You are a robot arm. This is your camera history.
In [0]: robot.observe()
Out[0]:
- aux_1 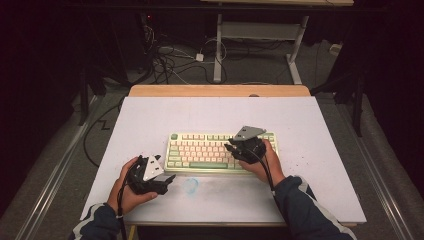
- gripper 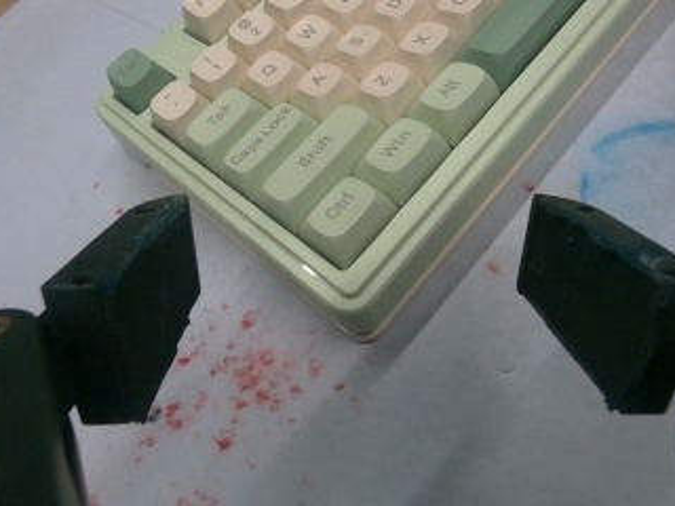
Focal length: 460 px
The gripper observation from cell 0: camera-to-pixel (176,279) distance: 9.4 centimetres
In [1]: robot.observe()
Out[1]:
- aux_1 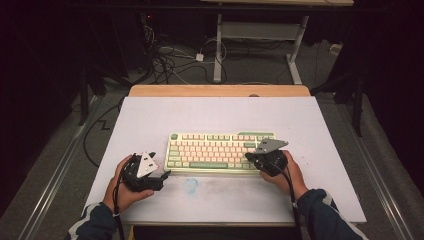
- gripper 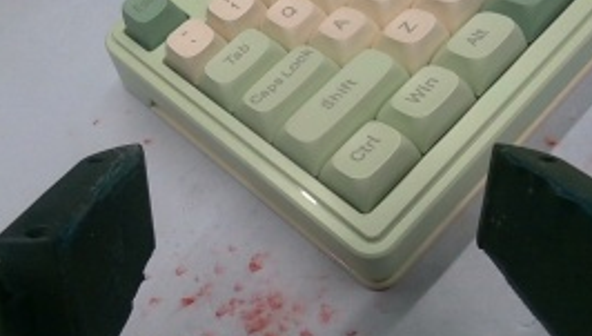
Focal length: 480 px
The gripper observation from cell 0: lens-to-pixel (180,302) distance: 9.6 centimetres
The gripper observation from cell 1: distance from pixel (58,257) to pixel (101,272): 1.3 centimetres
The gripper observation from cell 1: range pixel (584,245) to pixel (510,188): 2.2 centimetres
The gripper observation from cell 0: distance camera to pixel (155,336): 8.5 centimetres
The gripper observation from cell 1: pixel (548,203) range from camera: 8.9 centimetres
